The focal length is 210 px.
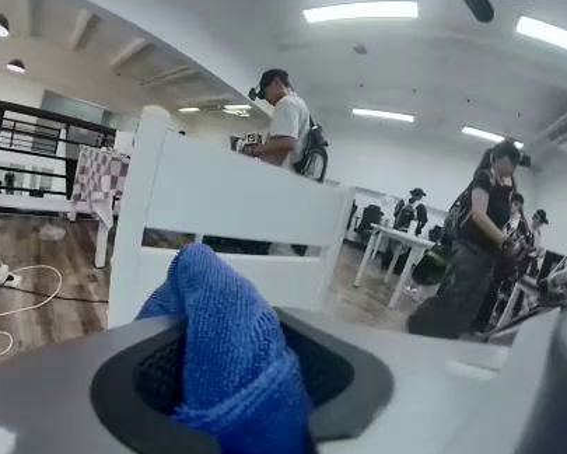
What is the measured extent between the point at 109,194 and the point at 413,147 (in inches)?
232.93

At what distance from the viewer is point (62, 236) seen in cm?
111.9

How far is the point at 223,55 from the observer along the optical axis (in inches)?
96.50

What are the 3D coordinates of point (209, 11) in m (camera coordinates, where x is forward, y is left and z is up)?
(1.924, 0.866, 2.967)

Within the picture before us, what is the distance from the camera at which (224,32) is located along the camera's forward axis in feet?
7.492

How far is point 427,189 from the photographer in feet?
15.300

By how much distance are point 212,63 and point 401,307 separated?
3954 mm

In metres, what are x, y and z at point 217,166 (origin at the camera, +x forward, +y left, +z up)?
(0.208, 0.068, 0.064)

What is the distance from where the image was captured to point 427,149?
14.981 ft

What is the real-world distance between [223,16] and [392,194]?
5.154 meters

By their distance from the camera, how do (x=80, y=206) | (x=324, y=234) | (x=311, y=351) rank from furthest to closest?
(x=80, y=206), (x=324, y=234), (x=311, y=351)

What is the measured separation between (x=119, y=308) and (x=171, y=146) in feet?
0.587

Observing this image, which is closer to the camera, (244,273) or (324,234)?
(244,273)

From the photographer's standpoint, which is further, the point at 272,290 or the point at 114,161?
the point at 114,161

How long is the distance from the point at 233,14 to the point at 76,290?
391.9 centimetres

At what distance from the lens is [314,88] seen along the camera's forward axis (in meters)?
4.702

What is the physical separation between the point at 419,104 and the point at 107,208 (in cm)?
556.6

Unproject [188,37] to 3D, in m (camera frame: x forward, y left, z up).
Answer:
(1.887, 1.108, 2.442)

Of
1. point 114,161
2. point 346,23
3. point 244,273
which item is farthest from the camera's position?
point 346,23

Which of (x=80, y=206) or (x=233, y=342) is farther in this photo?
(x=80, y=206)

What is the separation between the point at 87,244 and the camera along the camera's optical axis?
1218 mm

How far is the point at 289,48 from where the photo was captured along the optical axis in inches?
131.64

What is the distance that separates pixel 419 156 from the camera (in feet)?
15.413
